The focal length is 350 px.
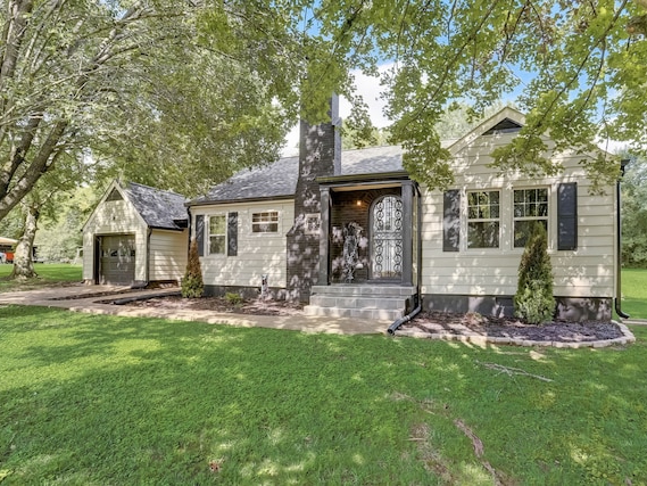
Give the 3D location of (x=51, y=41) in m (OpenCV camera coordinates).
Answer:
(-5.01, -3.71, 6.64)

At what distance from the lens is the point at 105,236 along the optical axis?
15.0 m

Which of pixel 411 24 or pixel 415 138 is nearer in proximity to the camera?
pixel 411 24

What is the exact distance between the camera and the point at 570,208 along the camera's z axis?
717 cm

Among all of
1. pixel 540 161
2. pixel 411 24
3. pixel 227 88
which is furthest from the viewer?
pixel 227 88

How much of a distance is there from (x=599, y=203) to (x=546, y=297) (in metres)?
2.29

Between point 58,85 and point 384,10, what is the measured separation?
6125mm

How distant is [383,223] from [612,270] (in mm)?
5199

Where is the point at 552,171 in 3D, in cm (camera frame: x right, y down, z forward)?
(373, -117, 560)

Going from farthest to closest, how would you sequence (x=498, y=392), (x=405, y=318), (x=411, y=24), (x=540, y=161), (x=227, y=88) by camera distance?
(x=227, y=88) → (x=405, y=318) → (x=540, y=161) → (x=411, y=24) → (x=498, y=392)

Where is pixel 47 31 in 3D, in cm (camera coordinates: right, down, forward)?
(-485, -372, 632)

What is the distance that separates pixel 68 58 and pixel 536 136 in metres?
8.19

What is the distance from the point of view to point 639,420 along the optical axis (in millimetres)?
2990

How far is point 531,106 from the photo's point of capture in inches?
247

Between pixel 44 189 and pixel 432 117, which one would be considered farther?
pixel 44 189

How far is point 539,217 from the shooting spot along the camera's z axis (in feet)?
24.6

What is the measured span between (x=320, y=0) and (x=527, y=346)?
19.3 feet

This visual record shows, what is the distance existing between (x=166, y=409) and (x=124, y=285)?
12880 millimetres

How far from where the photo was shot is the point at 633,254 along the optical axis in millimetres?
23339

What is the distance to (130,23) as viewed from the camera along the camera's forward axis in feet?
23.0

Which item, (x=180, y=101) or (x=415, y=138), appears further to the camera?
(x=180, y=101)

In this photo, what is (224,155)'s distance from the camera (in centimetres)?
946

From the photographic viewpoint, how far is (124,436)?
9.25 ft
